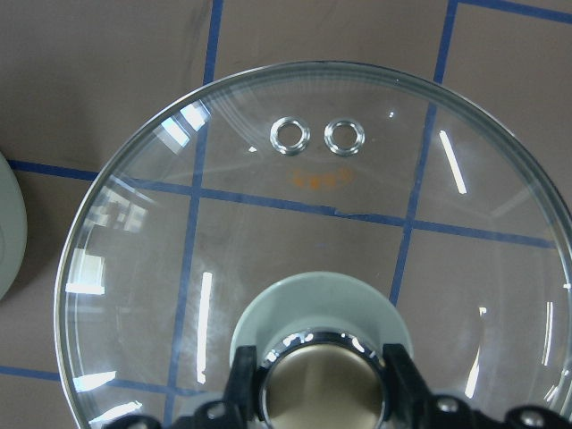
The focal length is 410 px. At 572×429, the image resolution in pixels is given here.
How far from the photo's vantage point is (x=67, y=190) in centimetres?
43.8

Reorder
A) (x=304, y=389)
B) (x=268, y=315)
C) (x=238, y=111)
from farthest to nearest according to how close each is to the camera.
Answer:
(x=238, y=111) > (x=268, y=315) > (x=304, y=389)

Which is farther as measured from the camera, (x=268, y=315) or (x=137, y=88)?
(x=137, y=88)

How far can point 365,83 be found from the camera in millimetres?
199

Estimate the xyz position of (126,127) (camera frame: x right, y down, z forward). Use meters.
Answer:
(-0.172, -0.088, 0.430)

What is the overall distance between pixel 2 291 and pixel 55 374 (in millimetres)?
117

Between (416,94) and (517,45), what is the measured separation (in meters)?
0.311

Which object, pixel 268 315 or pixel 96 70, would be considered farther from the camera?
pixel 96 70

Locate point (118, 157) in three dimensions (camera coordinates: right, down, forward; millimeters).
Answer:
(-81, -25, 193)

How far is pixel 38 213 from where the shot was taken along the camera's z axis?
0.441 m

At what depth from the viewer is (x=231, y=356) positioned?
16.2 cm

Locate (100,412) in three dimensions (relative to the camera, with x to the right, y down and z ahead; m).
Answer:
(-0.098, 0.104, 0.212)

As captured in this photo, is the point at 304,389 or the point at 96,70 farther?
the point at 96,70

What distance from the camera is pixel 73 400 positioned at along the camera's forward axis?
20.0 cm

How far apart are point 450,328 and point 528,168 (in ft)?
0.897

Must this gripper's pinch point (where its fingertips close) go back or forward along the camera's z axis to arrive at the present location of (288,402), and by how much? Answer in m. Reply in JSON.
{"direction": "back", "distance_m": 0.029}

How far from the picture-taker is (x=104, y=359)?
8.90 inches

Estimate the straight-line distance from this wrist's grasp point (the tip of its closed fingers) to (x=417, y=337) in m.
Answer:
0.308

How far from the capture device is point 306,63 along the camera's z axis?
191mm

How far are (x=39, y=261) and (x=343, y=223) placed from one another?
334mm

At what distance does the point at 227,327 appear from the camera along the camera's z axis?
15.30 inches

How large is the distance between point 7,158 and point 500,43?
528 millimetres

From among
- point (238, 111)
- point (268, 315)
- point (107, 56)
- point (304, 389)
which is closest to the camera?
point (304, 389)

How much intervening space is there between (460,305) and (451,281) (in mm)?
28

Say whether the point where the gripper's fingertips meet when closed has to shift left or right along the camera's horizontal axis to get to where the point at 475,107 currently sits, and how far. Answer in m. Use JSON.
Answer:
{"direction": "right", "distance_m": 0.074}

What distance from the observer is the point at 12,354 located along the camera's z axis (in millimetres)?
467

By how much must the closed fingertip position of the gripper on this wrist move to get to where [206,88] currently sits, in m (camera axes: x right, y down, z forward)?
(-0.050, -0.118, 0.033)
